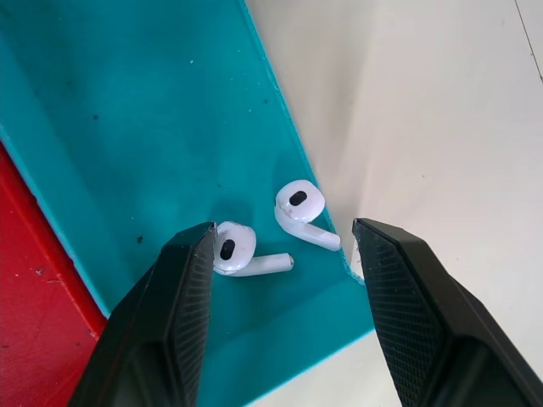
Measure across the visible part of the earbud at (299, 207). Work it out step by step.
Physical span ≈ 2.5 cm
Endpoints: (290, 183), (314, 243)
Apparent span = sqrt((314 - 290)^2 + (243 - 183)^2) = 65 px
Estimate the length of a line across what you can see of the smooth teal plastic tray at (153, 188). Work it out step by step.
Physical span ≈ 9.0 cm
Endpoints: (55, 230), (295, 129)
Apparent span = sqrt((295 - 55)^2 + (230 - 129)^2) = 260 px
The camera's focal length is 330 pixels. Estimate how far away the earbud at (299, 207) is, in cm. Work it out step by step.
Depth = focal length * physical span / apparent span = 330 * 2.5 / 65 = 12.7 cm
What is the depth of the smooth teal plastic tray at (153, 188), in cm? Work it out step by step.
Depth = focal length * physical span / apparent span = 330 * 9.0 / 260 = 11.4 cm
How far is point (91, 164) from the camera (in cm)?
11.3
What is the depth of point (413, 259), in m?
0.071
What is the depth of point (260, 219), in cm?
13.1
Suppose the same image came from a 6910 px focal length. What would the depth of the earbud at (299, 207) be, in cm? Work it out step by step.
Depth = focal length * physical span / apparent span = 6910 * 2.5 / 65 = 265.8 cm
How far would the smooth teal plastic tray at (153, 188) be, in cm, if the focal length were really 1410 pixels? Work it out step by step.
Depth = focal length * physical span / apparent span = 1410 * 9.0 / 260 = 48.8 cm
